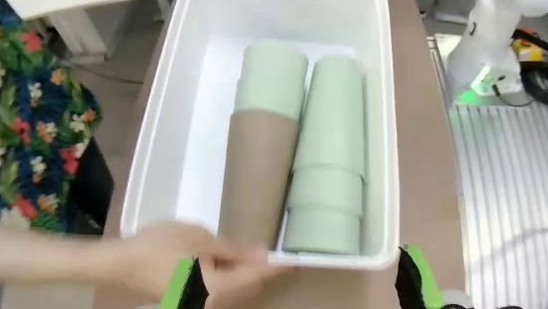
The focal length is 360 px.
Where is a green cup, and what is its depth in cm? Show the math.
Position in the image: (316, 186)
Edge pixels: (325, 206), (330, 168)
Size in the image = √((330 − 325)² + (206 − 168)²) = 38 px
Real size ≈ 4.0 cm
Depth = focal length × real size ÷ size in the image = 360 × 4.0 ÷ 38 = 37.9 cm
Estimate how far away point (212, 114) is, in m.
0.484
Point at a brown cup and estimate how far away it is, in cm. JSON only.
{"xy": [263, 137], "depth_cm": 39.5}
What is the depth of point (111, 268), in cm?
28.0
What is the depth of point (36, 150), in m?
0.567
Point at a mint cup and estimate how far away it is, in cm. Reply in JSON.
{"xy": [331, 143], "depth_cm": 38.0}
